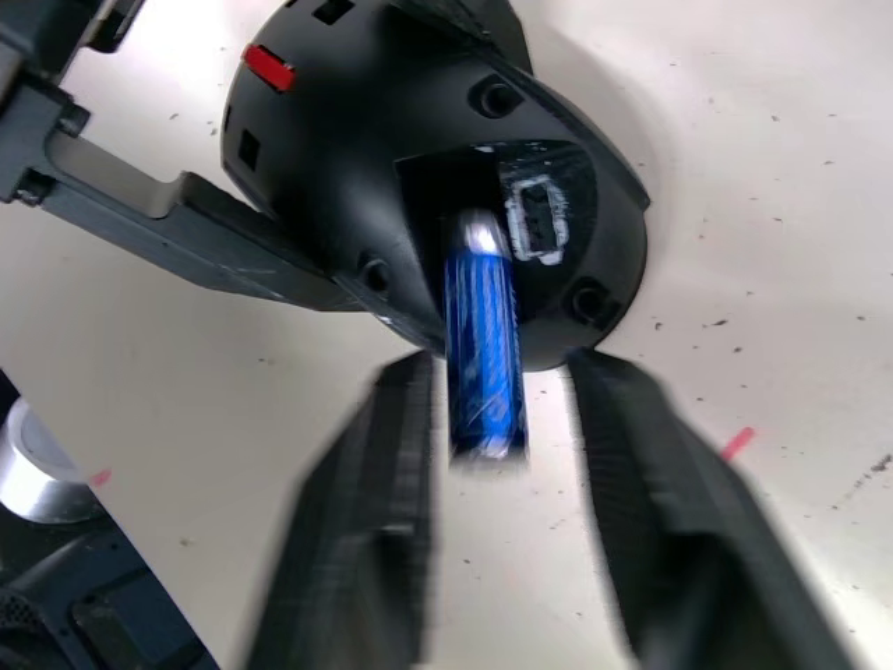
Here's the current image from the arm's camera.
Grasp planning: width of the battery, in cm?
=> 1.3 centimeters
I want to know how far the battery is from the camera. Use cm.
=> 9.3 centimeters
